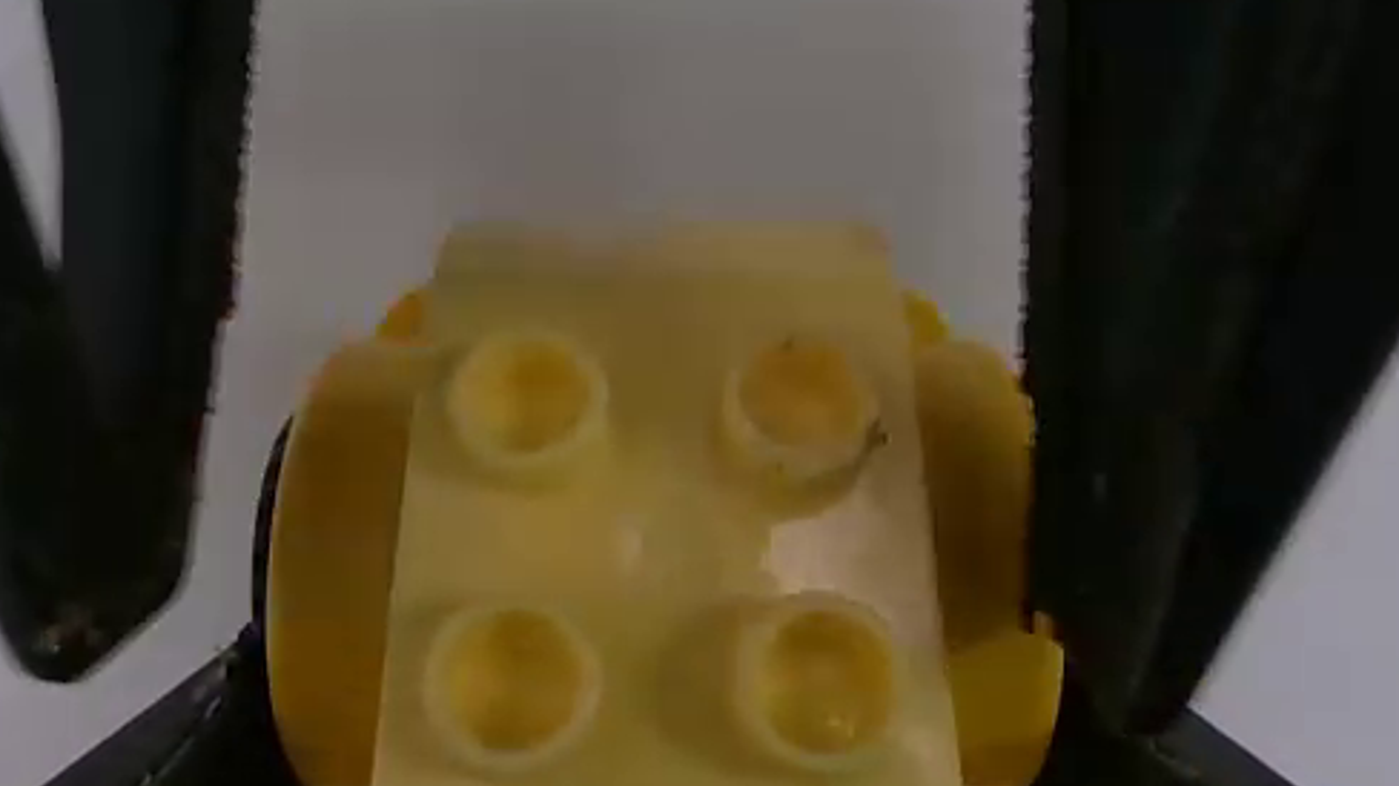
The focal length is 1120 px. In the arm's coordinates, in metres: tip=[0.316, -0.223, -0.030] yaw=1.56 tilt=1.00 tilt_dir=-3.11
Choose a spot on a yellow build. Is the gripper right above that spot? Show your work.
Yellow build: at (657, 552)
Going straight down, the gripper lands at: (646, 695)
Gap right in the picture ≈ 0.003 m
Gap up in the picture ≈ 0.003 m
Picture right, in the arm's axes = (cos(yaw), sin(yaw)) = (cos(1.56), sin(1.56)) = (0.011, 1.000)
Picture up, in the arm's axes = (-sin(yaw), cos(yaw)) = (-1.000, 0.011)
Move = gap right × picture right + gap up × picture up = 0.003 × (0.011, 1.000) + 0.003 × (-1.000, 0.011) = (-0.003, 0.003) m
Goal = tip + move = (0.316, -0.223) + (-0.003, 0.003) = (0.313, -0.220) m
Length of the move = √((-0.003)² + 0.003²) = 0.004 m
Lined up (within 0.02 m)? 0.004 < 0.02, so yes
